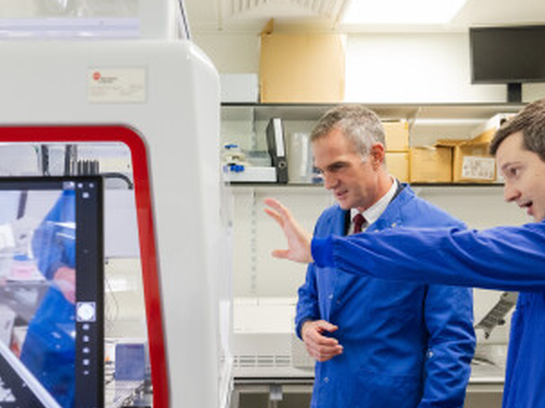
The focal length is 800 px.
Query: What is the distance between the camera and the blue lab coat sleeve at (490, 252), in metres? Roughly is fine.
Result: ~1.36 metres
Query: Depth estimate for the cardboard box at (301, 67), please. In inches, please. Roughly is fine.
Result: ~133 inches
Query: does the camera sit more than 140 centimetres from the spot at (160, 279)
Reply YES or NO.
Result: NO
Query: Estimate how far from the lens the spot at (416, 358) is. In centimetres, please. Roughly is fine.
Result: ~172 centimetres
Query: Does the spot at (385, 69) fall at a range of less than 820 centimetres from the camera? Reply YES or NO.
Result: YES
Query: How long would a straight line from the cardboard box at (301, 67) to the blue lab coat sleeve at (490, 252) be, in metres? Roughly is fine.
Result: ~2.20 metres
